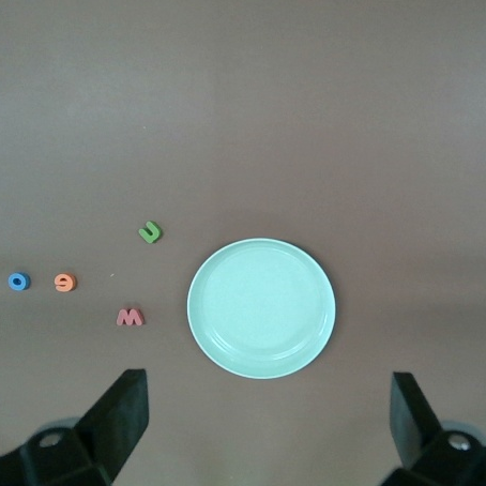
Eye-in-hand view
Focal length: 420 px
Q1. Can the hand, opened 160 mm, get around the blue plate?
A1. no

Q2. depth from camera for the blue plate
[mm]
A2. ~571 mm

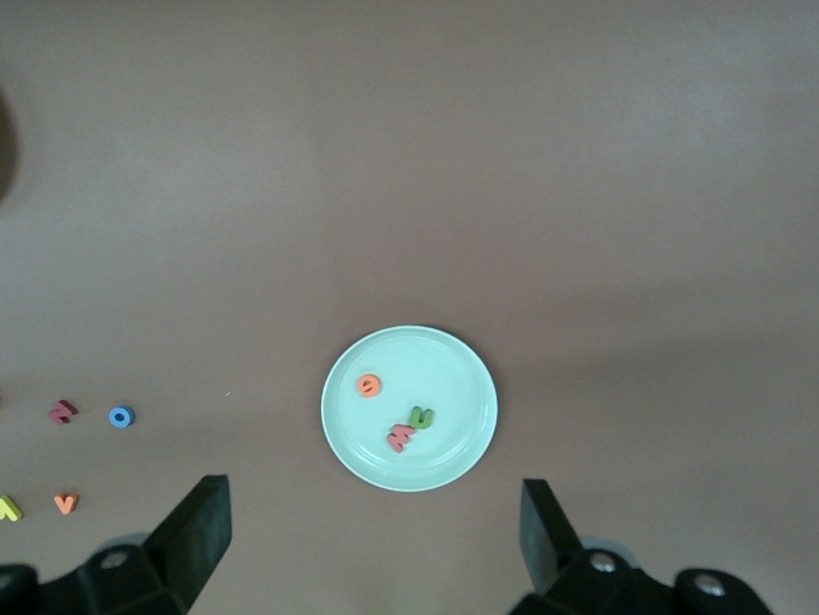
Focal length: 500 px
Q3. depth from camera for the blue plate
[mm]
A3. ~567 mm

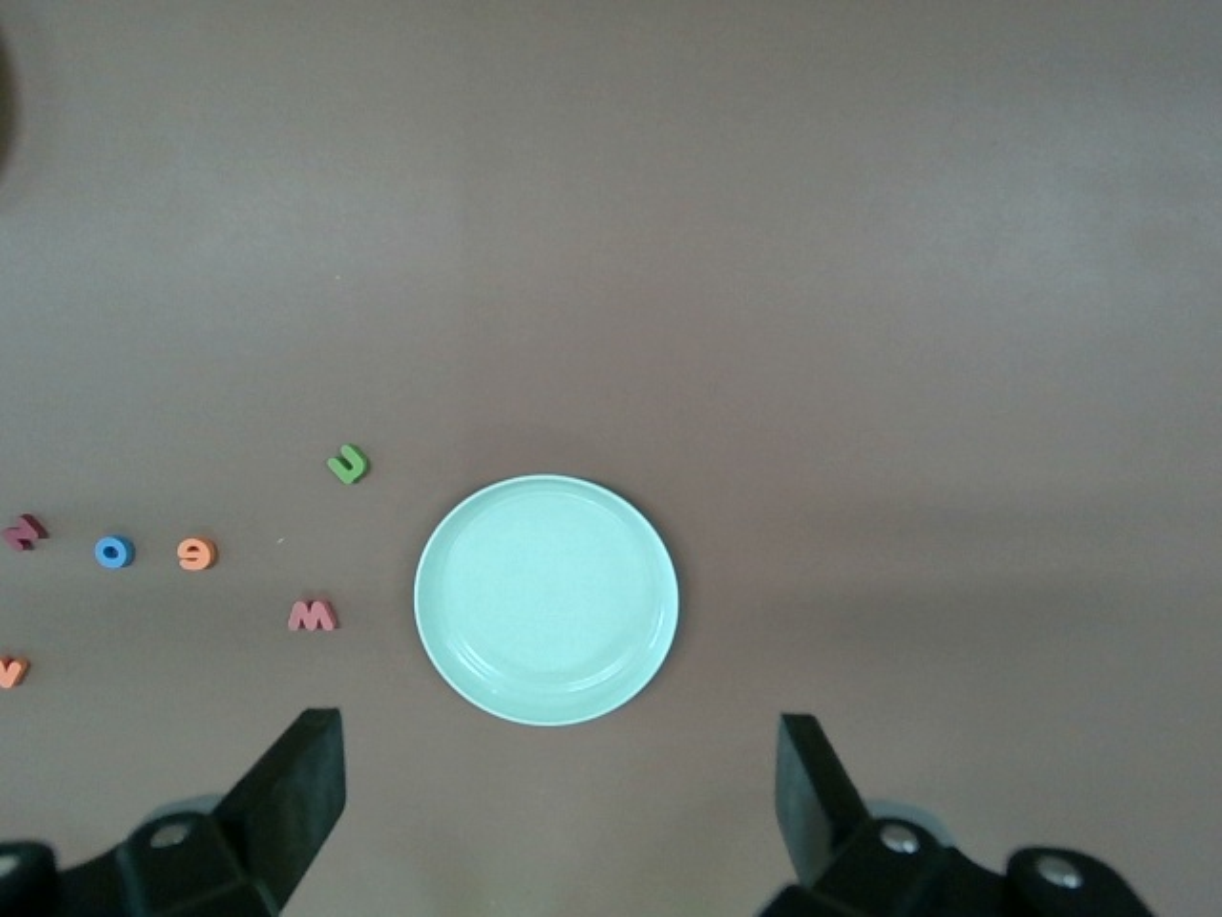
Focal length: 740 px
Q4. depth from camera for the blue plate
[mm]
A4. ~571 mm

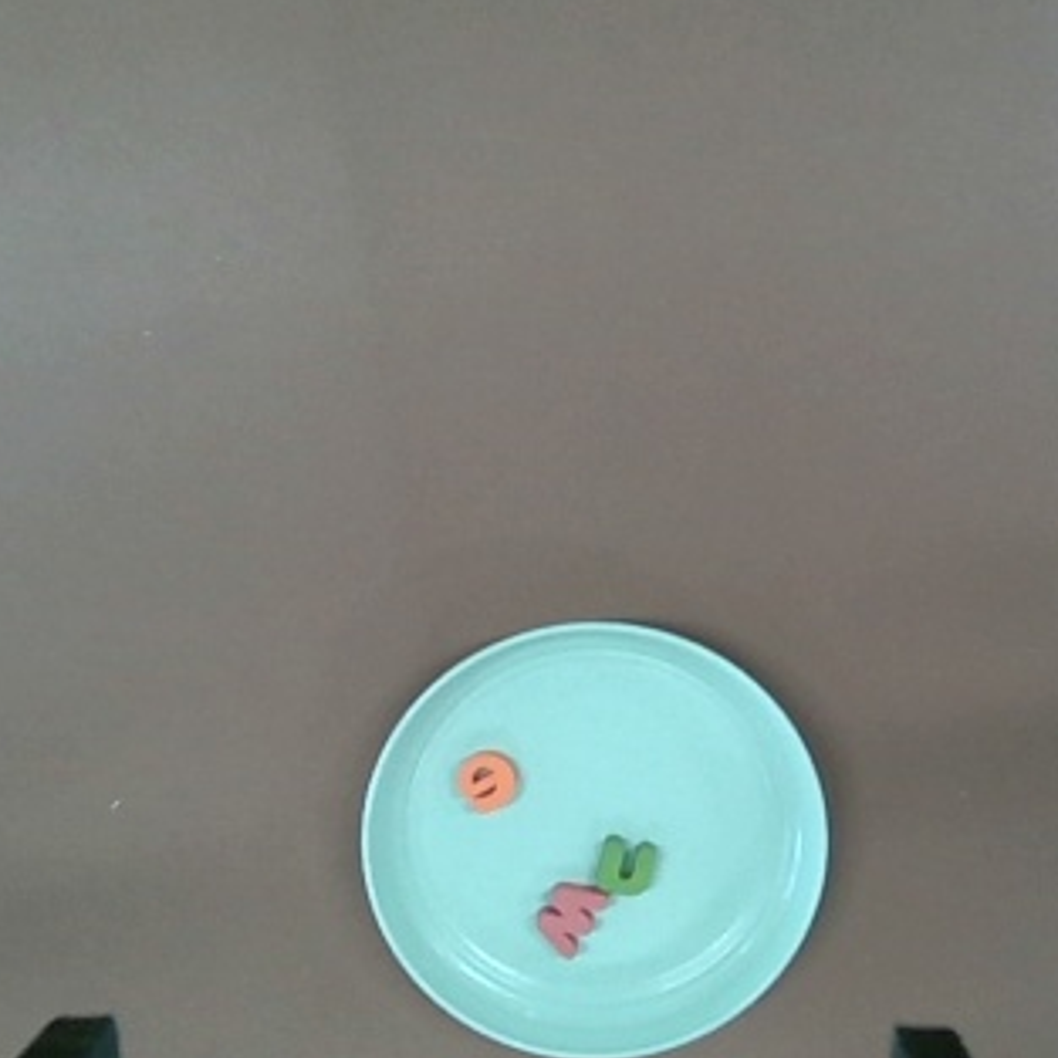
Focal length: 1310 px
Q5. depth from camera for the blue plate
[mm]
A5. ~567 mm

